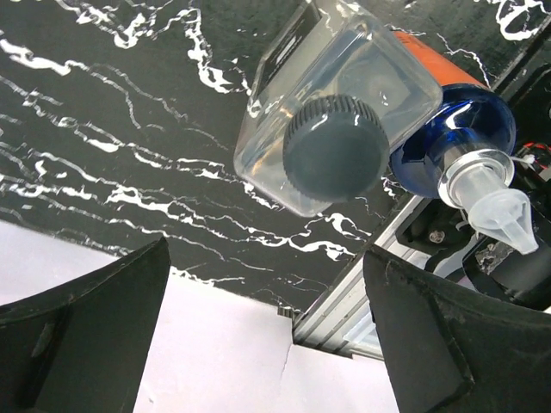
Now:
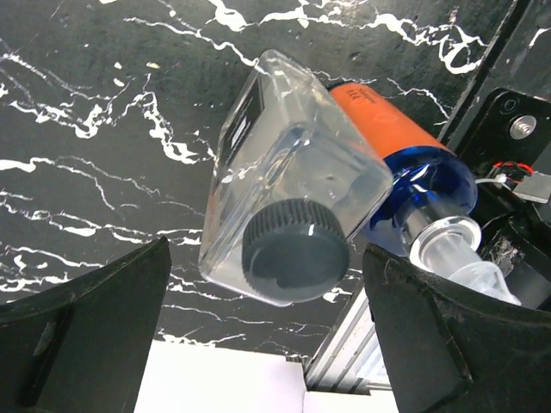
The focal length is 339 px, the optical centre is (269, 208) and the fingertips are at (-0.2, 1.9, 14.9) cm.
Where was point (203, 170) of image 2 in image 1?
[234, 102]
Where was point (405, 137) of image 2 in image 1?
[451, 75]
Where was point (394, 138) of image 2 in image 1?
[441, 75]
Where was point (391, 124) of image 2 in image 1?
[439, 65]
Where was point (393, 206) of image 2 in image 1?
[426, 144]
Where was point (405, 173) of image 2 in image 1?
[444, 108]
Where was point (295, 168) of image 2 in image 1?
[348, 68]
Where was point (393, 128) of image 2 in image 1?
[440, 68]
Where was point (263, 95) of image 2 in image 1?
[320, 9]
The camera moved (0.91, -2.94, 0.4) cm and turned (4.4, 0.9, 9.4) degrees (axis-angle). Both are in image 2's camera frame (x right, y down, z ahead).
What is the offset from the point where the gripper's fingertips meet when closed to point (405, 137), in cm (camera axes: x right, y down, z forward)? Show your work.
Match in image 1: (451, 75)
Lens distortion: small
Without the rotation = (451, 75) rotated by (-4.4, -0.9, -9.4) degrees = (418, 79)
Disparity in y = 79 − 137 = -58 px
Pixels from centre = 79 − 208 = -129 px
Depth = (focal length × move down − pixels from centre × move ahead) ÷ disparity = (339 × (-2.94) − (-129) × 0.4) ÷ (-58) = (-996.66 − (-51.6)) ÷ (-58) = -945.06 ÷ (-58) = 16.3 cm
Right of the camera = (x − centre x) × depth ÷ focal length = (405 − 269) × 16.3 ÷ 339 = 6.5 cm
Down from the camera = (y − centre y) × depth ÷ focal length = (137 − 208) × 16.3 ÷ 339 = -3.4 cm
Offset = (right, down, depth) − fingertips = (6.5, -3.4, 16.3) − (-0.2, 1.9, 14.9) = (6.7, -5.3, 1.4) cm
Is that point where the fingertips would close? no
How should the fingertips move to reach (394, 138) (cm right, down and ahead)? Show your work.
Match in image 1: (441, 75)
Lens distortion: small
Without the rotation = (441, 75) rotated by (-4.4, -0.9, -9.4) degrees = (408, 80)
Disparity in y = 80 − 138 = -58 px
Pixels from centre = 80 − 208 = -128 px
Depth = (focal length × move down − pixels from centre × move ahead) ÷ disparity = (339 × (-2.94) − (-128) × 0.4) ÷ (-58) = (-996.66 − (-51.2)) ÷ (-58) = -945.46 ÷ (-58) = 16.3 cm
Right of the camera = (x − centre x) × depth ÷ focal length = (394 − 269) × 16.3 ÷ 339 = 6.0 cm
Down from the camera = (y − centre y) × depth ÷ focal length = (138 − 208) × 16.3 ÷ 339 = -3.4 cm
Offset = (right, down, depth) − fingertips = (6.0, -3.4, 16.3) − (-0.2, 1.9, 14.9) = (6.2, -5.3, 1.4) cm
Is that point where the fingertips would close? no
